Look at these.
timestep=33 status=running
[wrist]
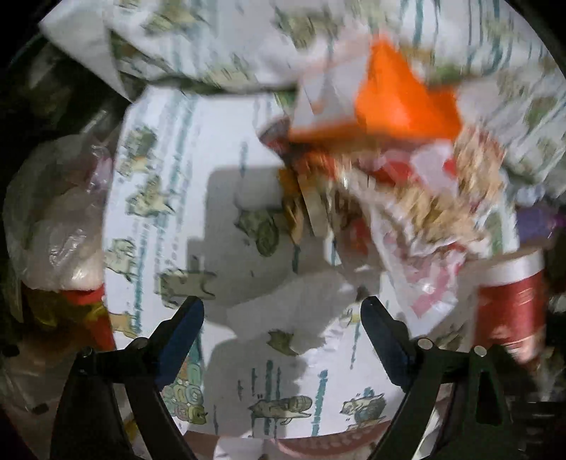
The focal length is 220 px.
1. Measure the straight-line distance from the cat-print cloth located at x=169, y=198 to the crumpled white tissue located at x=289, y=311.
133 millimeters
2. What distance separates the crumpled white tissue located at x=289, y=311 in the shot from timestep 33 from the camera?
158 millimeters
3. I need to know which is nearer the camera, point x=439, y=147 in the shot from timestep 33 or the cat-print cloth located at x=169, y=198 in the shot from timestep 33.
Point x=439, y=147 in the shot from timestep 33
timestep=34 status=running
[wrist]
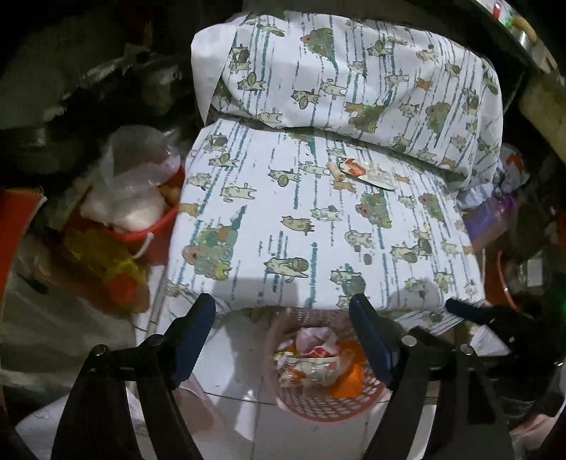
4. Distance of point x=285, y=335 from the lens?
465 millimeters
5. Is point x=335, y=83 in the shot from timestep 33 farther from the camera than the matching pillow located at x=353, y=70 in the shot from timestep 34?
No
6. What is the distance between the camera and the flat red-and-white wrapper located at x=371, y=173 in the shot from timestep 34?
366 millimeters
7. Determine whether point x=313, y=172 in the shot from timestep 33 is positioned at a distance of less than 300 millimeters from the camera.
Yes
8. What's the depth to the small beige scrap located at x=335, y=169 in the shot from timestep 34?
363 millimeters
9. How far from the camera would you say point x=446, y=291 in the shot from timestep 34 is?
269 millimeters
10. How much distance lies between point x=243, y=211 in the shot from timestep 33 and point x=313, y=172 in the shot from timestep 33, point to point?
61 millimeters
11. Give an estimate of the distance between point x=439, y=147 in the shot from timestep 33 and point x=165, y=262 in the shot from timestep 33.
227 millimeters
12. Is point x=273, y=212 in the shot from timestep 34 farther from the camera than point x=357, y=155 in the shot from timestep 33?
Yes
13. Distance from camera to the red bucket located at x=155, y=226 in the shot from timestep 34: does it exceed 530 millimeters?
No
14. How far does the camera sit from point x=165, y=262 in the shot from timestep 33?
155 millimeters
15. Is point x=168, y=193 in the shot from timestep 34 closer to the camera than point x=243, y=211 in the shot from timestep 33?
No
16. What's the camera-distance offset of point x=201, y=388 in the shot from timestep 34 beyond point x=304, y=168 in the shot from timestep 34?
58 millimeters
